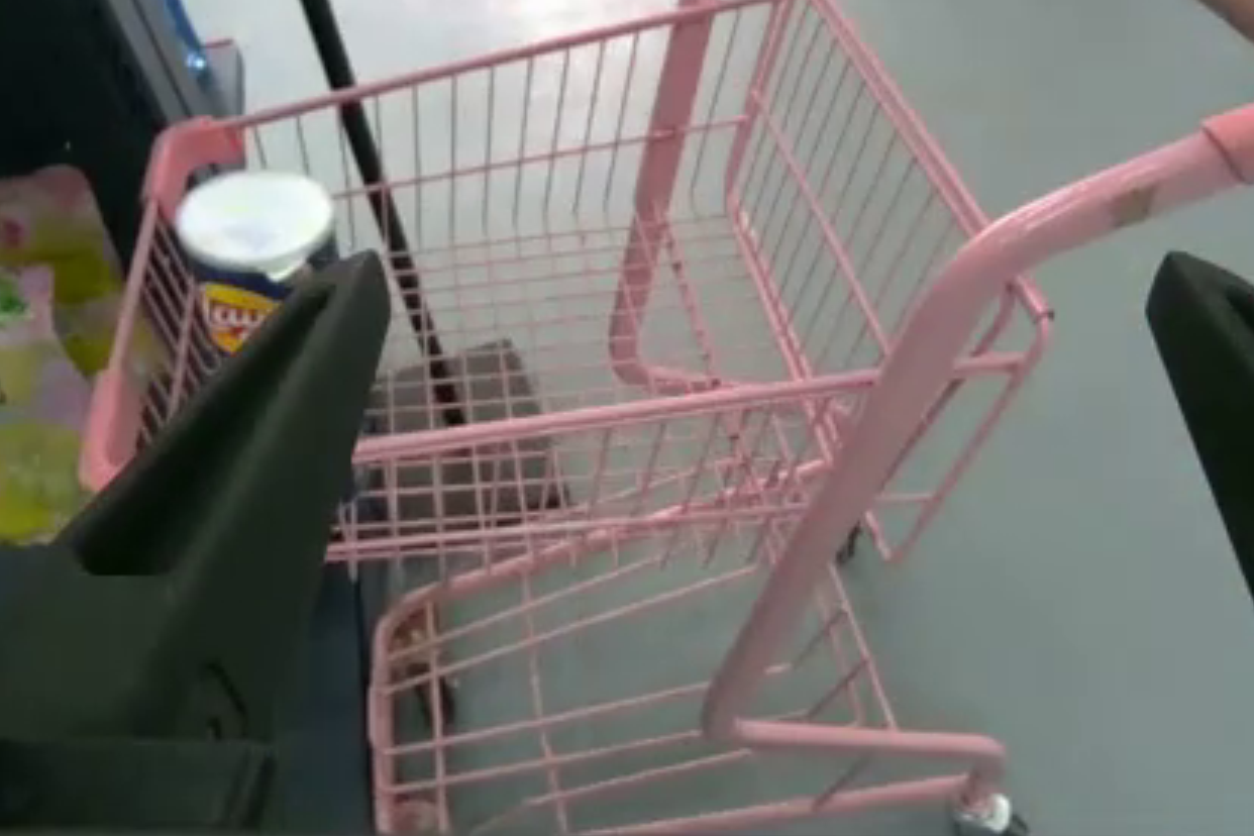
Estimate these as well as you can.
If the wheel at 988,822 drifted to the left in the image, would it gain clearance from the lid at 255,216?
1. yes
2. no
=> 2
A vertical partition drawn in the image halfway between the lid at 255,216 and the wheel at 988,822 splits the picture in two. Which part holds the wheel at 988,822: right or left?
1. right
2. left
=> 1
